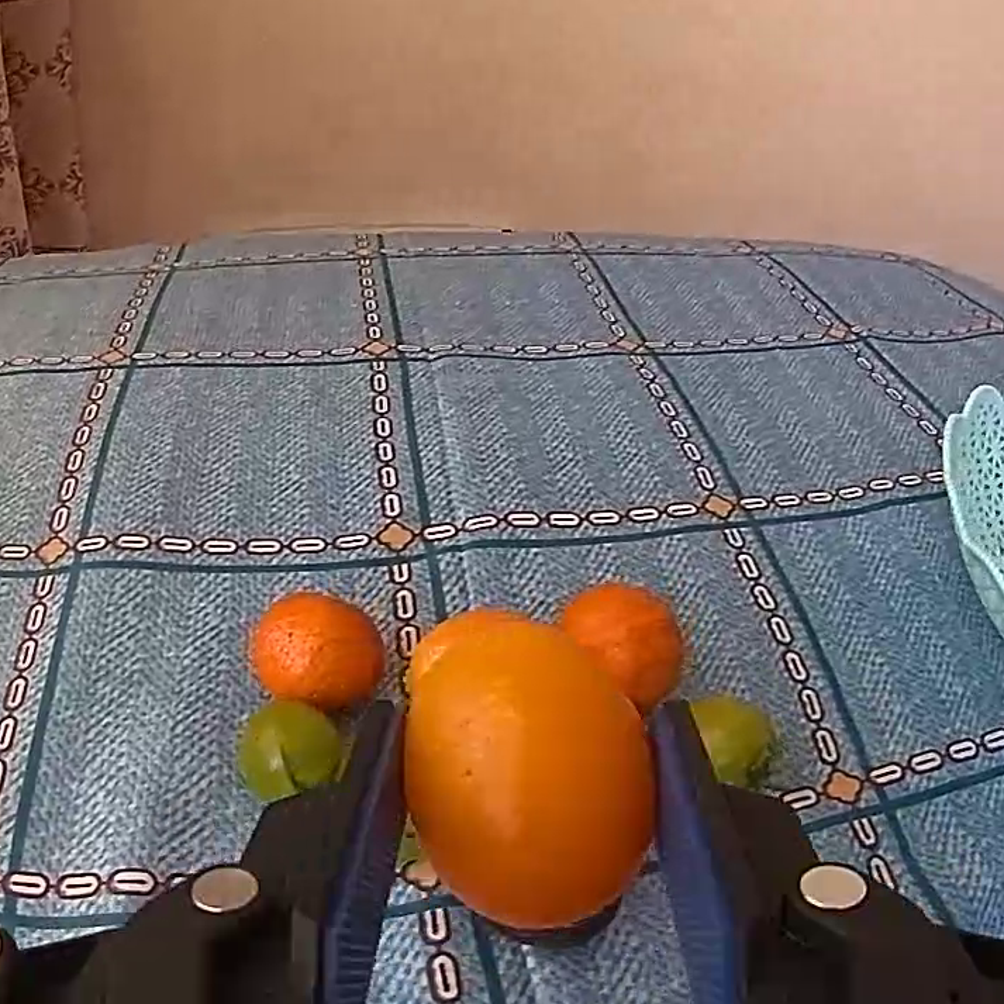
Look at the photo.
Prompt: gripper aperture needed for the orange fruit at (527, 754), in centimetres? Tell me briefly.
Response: A grasp on the orange fruit at (527, 754) requires a jaw opening of about 4.1 cm.

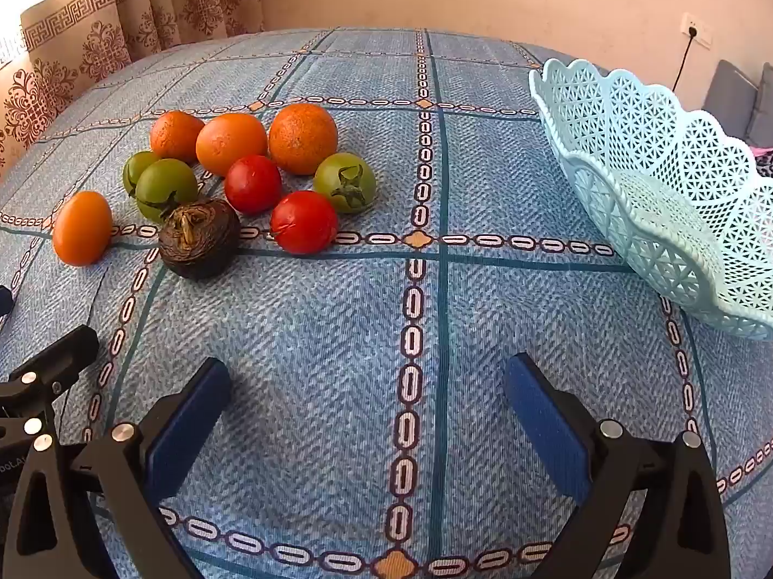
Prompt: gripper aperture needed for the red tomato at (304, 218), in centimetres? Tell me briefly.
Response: A grasp on the red tomato at (304, 218) requires a jaw opening of about 2.8 cm.

